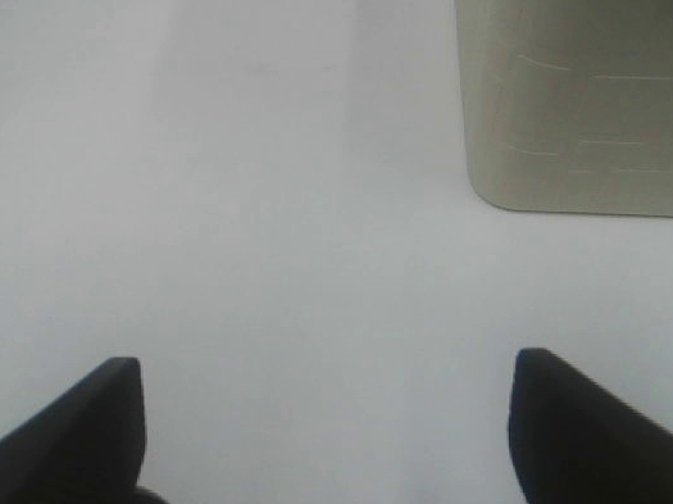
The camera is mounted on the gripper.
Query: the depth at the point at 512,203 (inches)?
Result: 16.3 in
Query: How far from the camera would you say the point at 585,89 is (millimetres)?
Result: 321 mm
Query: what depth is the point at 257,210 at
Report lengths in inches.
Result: 16.8 in
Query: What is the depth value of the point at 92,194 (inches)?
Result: 17.0 in
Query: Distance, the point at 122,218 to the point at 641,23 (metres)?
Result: 0.318 m
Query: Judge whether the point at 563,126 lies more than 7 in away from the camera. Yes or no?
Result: yes
